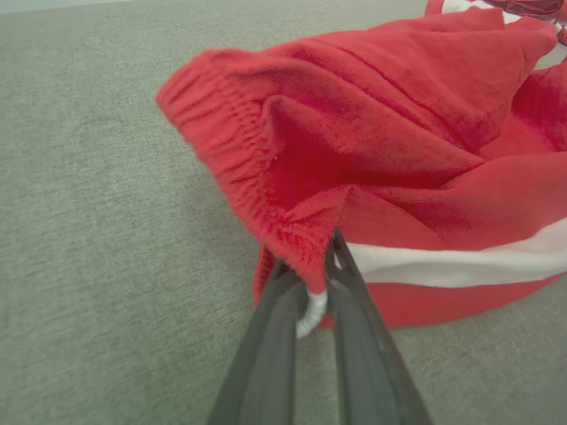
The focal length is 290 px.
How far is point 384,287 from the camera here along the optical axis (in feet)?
0.375

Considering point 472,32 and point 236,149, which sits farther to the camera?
point 472,32

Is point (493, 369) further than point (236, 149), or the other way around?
point (493, 369)

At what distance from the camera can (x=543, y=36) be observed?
0.436ft

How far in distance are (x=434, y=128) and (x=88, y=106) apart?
0.176 m

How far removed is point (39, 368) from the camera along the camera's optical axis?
92mm

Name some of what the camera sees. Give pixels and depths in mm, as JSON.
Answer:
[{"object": "garment", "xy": [427, 147], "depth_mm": 110}]

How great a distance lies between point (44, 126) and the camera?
5.92 inches

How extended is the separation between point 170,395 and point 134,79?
173 mm

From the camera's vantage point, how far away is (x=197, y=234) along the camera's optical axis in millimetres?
123

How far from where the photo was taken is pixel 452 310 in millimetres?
118

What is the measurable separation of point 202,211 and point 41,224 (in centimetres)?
6.4

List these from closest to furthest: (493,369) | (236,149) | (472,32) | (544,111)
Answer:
(236,149)
(493,369)
(472,32)
(544,111)

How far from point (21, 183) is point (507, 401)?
22.4 centimetres

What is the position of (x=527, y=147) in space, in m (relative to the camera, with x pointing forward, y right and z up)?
(0.172, 0.158, 0.042)

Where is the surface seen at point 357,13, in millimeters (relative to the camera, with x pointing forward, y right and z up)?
(292, 76, 204)

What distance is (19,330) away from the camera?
0.098m

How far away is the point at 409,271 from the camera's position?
0.112 metres
